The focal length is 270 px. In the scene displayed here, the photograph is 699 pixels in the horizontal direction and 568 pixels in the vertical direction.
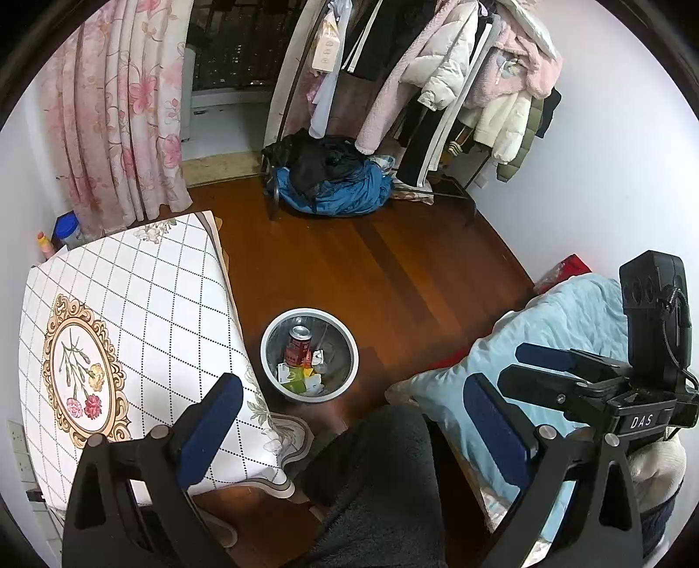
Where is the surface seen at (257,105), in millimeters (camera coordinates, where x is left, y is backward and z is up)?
(884, -1917, 1794)

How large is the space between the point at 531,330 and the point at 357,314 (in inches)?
26.83

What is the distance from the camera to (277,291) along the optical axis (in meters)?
1.014

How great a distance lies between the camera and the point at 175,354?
15.06 inches

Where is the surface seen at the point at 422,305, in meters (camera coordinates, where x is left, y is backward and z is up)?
(-0.330, -1.215, -0.036)

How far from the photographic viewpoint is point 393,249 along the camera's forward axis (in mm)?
1350

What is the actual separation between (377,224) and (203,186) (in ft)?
3.211

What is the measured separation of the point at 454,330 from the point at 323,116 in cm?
113.3

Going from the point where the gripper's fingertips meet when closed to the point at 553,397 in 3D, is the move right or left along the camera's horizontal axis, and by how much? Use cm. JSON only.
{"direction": "right", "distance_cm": 10.3}

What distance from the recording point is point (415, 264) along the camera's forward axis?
4.420 feet

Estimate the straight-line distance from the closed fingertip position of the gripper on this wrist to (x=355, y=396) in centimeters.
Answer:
82.8

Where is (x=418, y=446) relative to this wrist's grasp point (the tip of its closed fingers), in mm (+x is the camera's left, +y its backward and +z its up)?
(-106, -234, -200)

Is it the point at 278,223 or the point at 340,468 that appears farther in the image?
the point at 278,223

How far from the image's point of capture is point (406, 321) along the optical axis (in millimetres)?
1137

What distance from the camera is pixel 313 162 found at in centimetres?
106.0

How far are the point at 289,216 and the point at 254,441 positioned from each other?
3.574 feet

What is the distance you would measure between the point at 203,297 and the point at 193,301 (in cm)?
2.1

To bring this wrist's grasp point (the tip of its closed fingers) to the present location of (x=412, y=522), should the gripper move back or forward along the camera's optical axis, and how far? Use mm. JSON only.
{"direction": "forward", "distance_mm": 150}

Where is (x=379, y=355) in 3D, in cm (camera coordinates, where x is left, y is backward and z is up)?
(-10.7, -101.3, -22.2)

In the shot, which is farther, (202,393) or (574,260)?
(574,260)

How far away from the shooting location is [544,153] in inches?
49.34

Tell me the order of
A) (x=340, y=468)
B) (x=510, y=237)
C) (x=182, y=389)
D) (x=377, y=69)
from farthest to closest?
(x=510, y=237)
(x=377, y=69)
(x=340, y=468)
(x=182, y=389)

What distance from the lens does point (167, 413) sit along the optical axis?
32.8cm

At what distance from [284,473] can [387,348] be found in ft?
2.338

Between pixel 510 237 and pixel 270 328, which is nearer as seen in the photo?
pixel 270 328

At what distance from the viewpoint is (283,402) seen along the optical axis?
2.646ft

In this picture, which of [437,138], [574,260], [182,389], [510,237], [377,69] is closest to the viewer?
[182,389]
